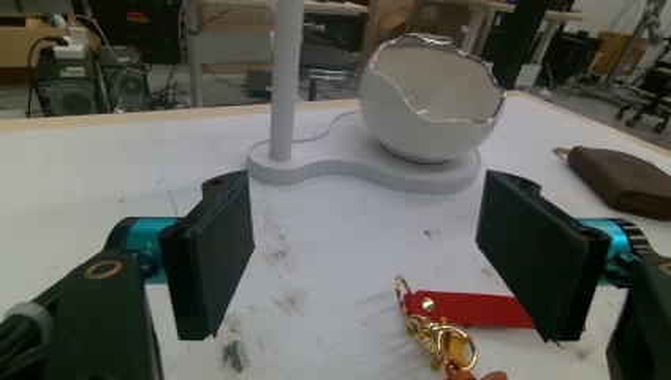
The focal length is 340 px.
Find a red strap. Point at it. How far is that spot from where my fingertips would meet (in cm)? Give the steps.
Where the fingertips would meet: pixel (366, 209), depth ≈ 11.2 cm
Red strap: pixel (469, 309), depth ≈ 20.2 cm
Forward = object depth − fingertip depth = 20.2 − 11.2 = 9.0 cm
Right of the fingertips ≈ 6.9 cm
Down from the fingertips ≈ 6.5 cm
Distance = √(forward² + right² + down²) = √(9.0² + 6.9² + 6.5²) = 13.1 cm
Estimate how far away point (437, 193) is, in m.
0.321
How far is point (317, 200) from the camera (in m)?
0.284
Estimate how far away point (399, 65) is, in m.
0.354
